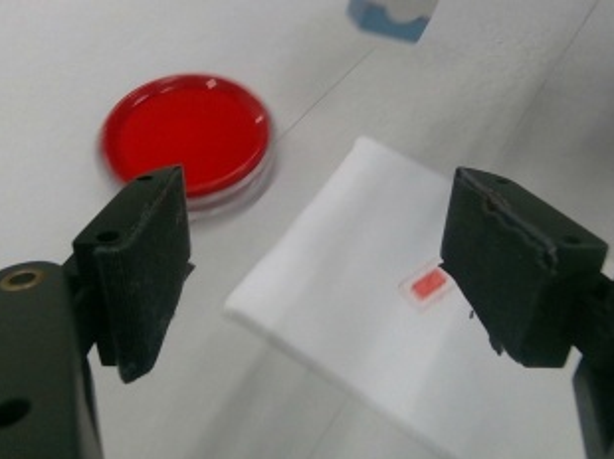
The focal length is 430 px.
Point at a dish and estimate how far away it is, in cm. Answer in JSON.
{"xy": [185, 135], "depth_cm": 19.5}
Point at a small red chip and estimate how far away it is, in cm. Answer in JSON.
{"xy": [430, 285], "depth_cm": 17.1}
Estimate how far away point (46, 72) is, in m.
0.23
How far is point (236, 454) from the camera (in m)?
0.14
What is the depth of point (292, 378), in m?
0.15
